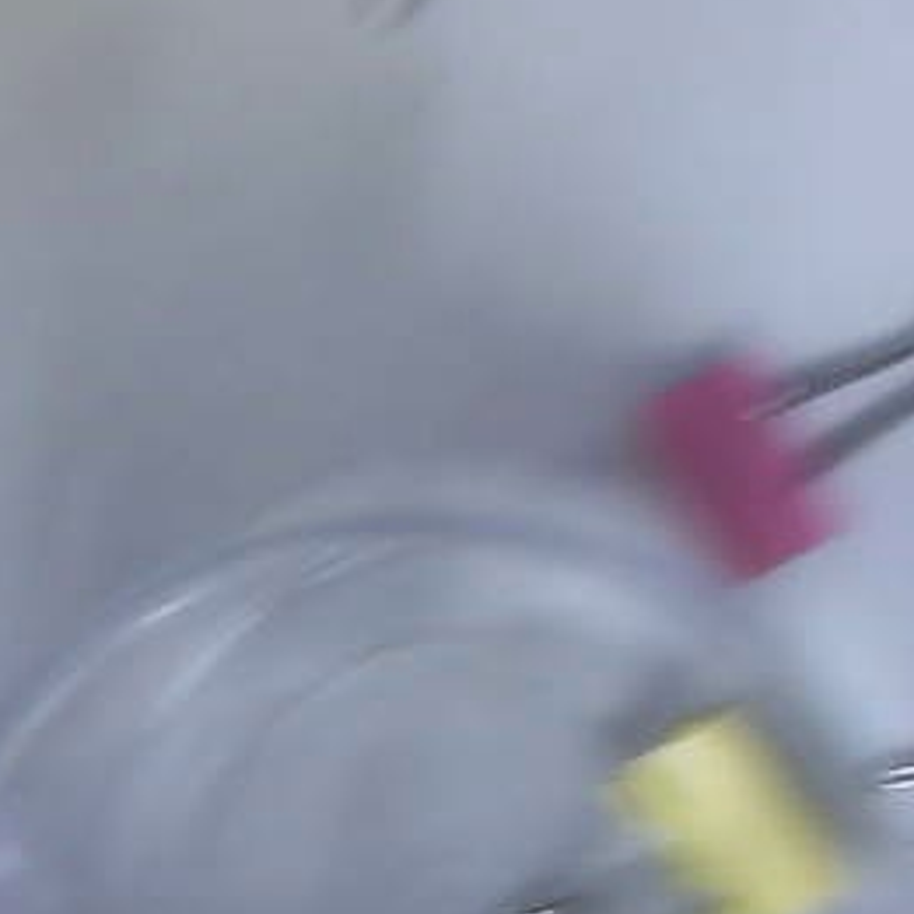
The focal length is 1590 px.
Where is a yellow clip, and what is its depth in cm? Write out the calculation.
Position in the image: (740, 831)
Edges: (671, 877), (797, 782)
Span in the image = sqrt((797 - 671)^2 + (877 - 782)^2) = 158 px
True span: about 2.0 cm
Distance from the camera = focal length * true span / span in the image = 1590 * 2.0 / 158 = 20.1 cm
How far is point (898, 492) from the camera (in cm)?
20.1
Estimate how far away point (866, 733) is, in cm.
19.9
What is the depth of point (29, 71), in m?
0.214
